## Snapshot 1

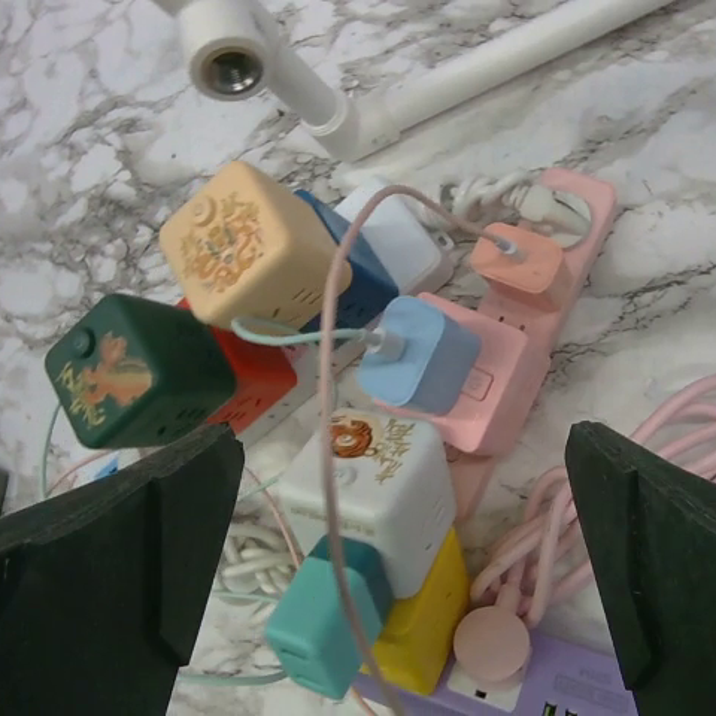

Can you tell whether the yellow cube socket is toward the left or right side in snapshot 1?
Left.

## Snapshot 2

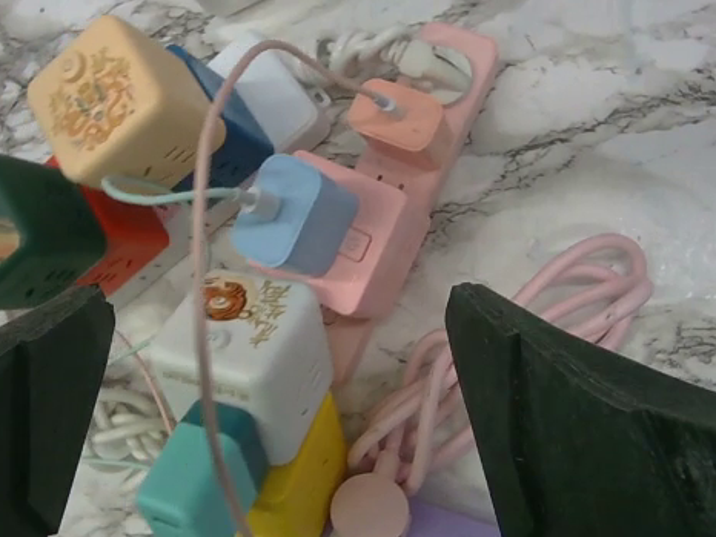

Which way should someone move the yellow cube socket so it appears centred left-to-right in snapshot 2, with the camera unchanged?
Right.

